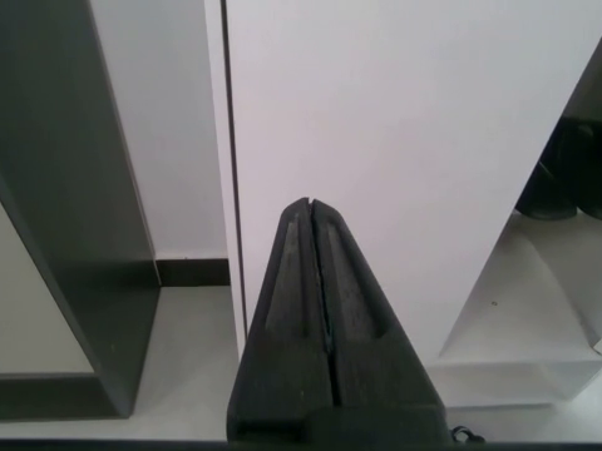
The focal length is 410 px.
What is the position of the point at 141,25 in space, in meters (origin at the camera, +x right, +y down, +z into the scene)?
(-0.196, -0.244, 0.495)

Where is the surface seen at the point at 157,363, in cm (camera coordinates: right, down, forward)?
(-23.7, 22.7, 66.2)

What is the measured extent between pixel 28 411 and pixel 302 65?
2.041ft

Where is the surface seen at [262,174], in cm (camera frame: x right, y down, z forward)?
(-3.0, -3.9, 31.6)

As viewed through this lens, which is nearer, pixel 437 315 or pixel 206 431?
pixel 437 315

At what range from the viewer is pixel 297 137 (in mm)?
298

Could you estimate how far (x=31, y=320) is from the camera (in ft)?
1.37

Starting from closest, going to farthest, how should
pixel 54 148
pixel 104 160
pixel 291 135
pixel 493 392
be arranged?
pixel 291 135, pixel 54 148, pixel 104 160, pixel 493 392

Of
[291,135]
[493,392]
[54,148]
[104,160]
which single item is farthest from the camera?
[493,392]

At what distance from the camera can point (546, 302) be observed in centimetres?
62.7

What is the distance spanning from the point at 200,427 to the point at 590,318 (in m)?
0.57

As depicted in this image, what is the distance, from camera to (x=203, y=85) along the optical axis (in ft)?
1.78

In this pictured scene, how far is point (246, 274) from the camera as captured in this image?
389 mm

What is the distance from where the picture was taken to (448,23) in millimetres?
258

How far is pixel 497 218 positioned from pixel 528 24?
165 millimetres

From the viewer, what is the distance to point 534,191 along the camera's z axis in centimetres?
46.2

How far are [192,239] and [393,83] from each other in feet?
1.69

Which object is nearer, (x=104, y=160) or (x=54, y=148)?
(x=54, y=148)

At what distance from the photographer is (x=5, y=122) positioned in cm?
31.1

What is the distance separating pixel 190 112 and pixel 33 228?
28.0 cm

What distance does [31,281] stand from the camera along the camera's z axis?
377 mm

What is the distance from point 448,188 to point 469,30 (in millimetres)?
124

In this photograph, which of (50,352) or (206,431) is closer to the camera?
(50,352)
